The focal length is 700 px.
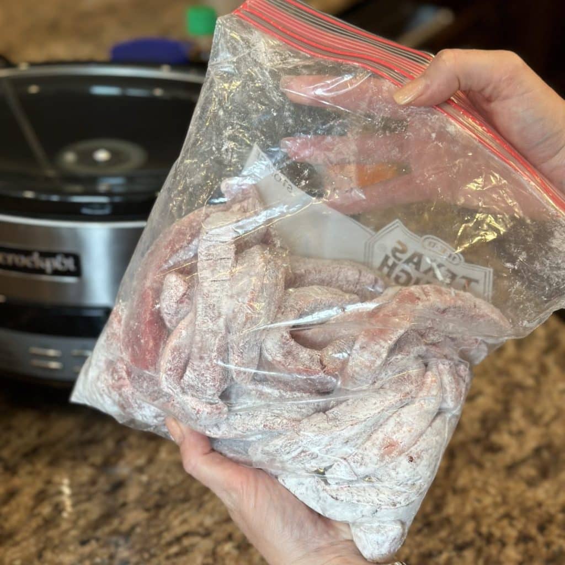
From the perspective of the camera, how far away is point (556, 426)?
35.5 inches

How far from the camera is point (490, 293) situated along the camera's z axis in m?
0.61

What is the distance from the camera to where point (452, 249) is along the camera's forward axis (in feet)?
2.02

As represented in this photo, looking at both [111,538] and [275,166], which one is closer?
[275,166]

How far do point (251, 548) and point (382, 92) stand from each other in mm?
496

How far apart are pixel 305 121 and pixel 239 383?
0.78 ft

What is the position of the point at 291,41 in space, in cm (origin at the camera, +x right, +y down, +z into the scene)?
(1, -21, 61)

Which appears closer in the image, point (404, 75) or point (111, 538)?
point (404, 75)

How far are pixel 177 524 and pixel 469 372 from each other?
1.23ft

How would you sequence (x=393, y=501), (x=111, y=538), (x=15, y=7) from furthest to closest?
(x=15, y=7) > (x=111, y=538) > (x=393, y=501)

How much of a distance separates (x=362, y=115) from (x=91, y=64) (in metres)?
0.57

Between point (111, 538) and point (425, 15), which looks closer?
point (111, 538)

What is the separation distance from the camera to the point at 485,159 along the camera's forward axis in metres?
0.59

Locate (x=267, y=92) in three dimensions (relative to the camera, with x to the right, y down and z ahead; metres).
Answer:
(-0.01, -0.17, 0.62)

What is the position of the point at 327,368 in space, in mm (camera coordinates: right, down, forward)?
(36, 70, 563)

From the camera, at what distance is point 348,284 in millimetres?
612

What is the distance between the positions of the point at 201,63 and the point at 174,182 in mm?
598

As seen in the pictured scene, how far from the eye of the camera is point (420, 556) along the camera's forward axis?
2.48ft

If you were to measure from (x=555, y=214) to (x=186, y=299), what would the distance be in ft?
1.02

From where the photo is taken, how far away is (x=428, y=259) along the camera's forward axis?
62cm

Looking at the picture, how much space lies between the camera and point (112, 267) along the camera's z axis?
78cm

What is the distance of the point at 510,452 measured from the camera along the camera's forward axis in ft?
2.85

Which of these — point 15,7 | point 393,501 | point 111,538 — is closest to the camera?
point 393,501
